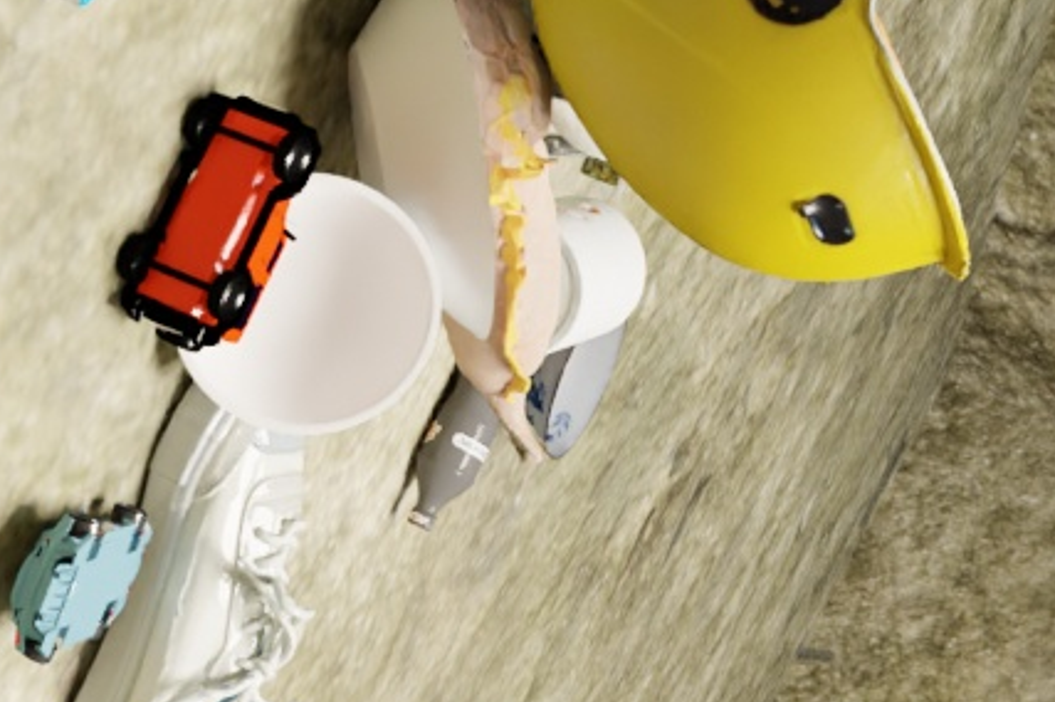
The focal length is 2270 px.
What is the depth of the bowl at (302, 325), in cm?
94.3
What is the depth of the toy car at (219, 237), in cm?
88.5
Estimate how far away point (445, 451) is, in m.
1.28
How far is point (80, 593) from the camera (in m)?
0.90
